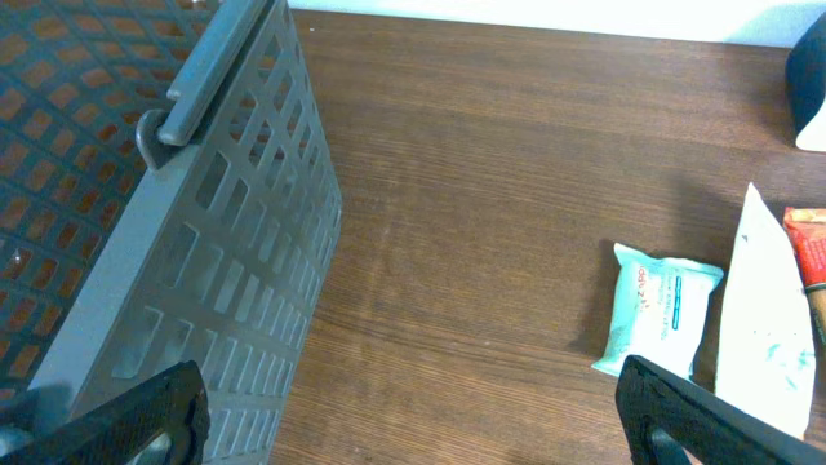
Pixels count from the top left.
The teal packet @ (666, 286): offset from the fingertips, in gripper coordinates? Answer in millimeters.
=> In the gripper's frame, the offset from the fingertips to the teal packet @ (666, 286) is 206 mm to the right, 115 mm down and 216 mm forward.
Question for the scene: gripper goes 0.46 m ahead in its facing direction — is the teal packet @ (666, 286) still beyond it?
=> nope
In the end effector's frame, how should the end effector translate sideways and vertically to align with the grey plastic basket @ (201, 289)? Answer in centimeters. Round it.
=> Go 9 cm to the left and 3 cm down.
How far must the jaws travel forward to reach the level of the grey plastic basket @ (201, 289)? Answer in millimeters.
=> About 81 mm along the axis.
